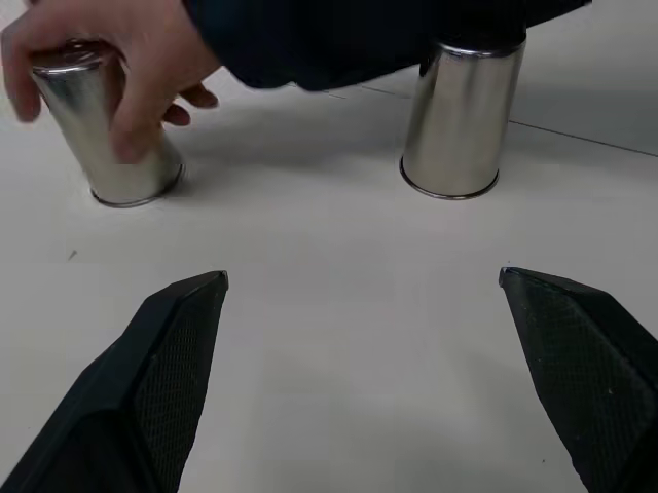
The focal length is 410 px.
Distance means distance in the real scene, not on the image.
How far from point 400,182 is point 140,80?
0.486 feet

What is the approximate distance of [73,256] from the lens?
217 mm

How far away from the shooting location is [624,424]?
0.202 feet

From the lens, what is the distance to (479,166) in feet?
0.73

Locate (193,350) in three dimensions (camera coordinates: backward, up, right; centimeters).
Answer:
(-7.9, -2.0, -2.5)

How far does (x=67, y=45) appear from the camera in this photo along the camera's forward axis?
7.73 inches

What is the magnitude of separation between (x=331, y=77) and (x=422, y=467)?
165 millimetres

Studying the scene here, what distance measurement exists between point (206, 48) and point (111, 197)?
0.12 metres

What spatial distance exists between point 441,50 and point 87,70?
6.54 inches

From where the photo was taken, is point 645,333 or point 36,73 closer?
point 645,333

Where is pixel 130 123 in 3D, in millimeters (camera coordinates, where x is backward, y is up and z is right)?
(-202, 62, -97)

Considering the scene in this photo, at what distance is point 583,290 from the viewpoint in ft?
0.26

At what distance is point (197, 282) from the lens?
90mm

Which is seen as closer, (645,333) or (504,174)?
(645,333)

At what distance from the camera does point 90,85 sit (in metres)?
0.20

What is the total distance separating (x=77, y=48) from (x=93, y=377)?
0.20m

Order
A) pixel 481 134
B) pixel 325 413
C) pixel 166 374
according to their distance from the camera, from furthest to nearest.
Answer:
pixel 481 134
pixel 325 413
pixel 166 374

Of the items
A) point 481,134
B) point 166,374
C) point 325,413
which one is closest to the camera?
point 166,374

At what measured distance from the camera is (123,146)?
0.21m

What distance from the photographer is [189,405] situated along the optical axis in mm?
76

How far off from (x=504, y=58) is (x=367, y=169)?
97mm

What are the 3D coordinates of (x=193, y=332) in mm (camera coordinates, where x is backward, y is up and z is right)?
(-80, -17, -25)

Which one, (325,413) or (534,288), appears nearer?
(534,288)
